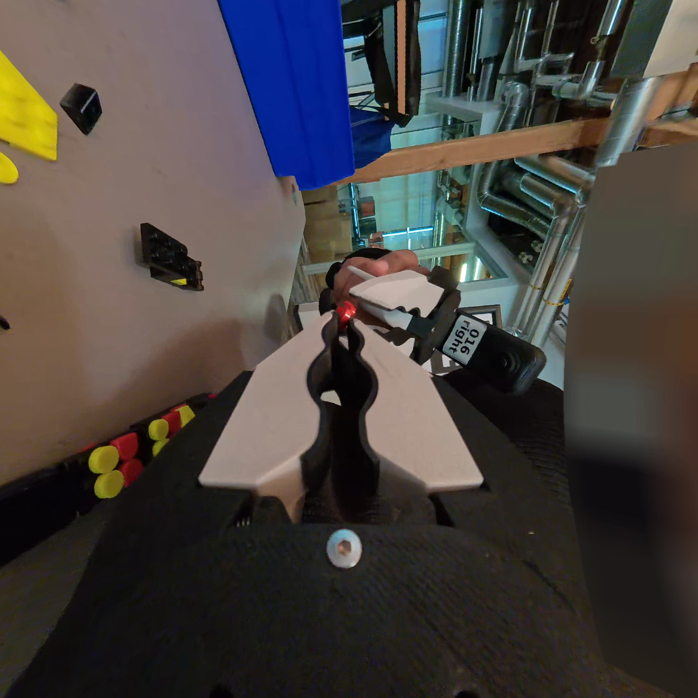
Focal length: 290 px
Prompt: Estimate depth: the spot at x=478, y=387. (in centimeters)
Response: Approximately 32.9 cm

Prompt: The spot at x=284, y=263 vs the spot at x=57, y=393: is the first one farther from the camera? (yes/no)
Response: Yes

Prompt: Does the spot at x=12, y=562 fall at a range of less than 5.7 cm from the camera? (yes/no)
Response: No

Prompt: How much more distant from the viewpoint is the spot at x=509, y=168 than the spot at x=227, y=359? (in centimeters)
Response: Approximately 319.3 cm

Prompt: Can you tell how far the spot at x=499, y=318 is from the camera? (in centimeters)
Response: Approximately 89.4 cm

